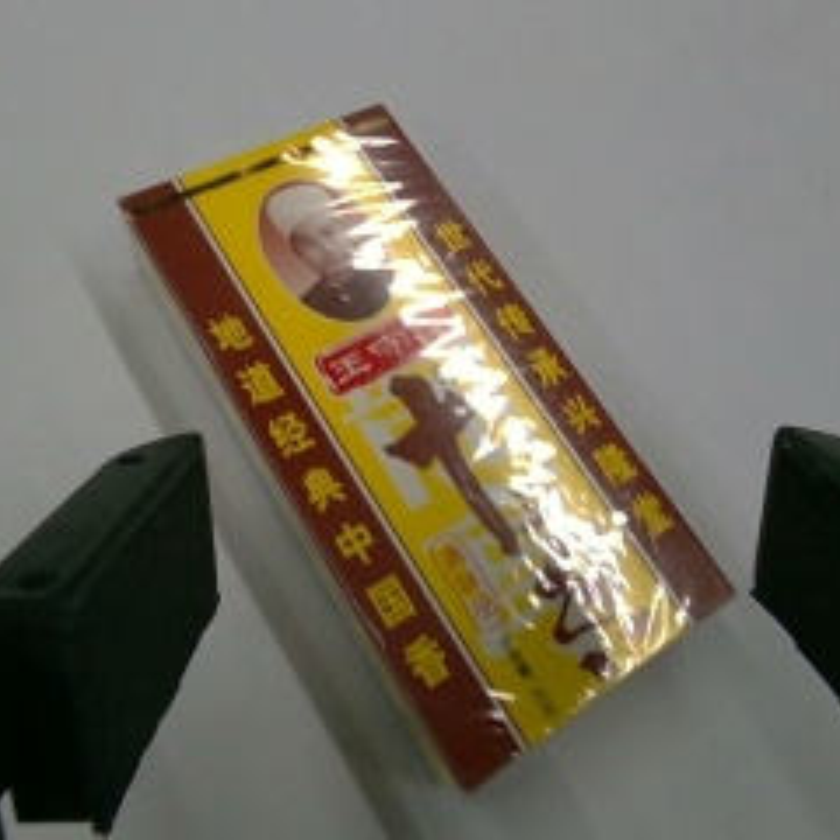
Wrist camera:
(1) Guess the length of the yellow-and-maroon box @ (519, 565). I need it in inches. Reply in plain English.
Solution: The overall length of the yellow-and-maroon box @ (519, 565) works out to 4.6 inches.
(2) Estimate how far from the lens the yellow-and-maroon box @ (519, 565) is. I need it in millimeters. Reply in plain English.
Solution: Measured from the camera, the yellow-and-maroon box @ (519, 565) is 127 millimeters away.
